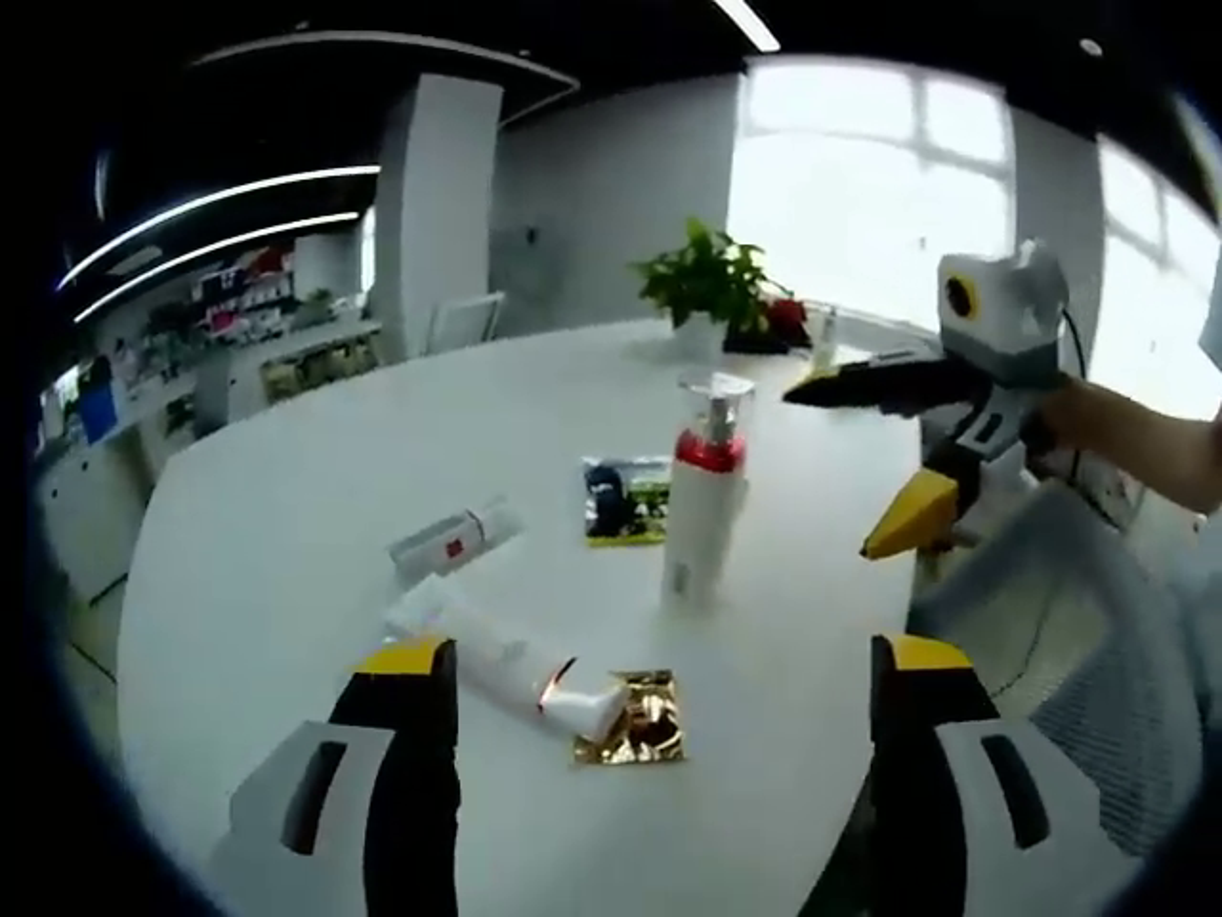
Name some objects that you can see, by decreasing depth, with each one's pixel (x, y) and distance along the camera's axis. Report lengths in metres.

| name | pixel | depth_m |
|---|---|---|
| red flower | [785, 312] | 1.335 |
| green potted plant | [711, 285] | 0.922 |
| small white tube | [445, 545] | 0.297 |
| clear bottle | [705, 499] | 0.237 |
| white squeeze tube | [524, 675] | 0.197 |
| gold foil packet | [648, 730] | 0.196 |

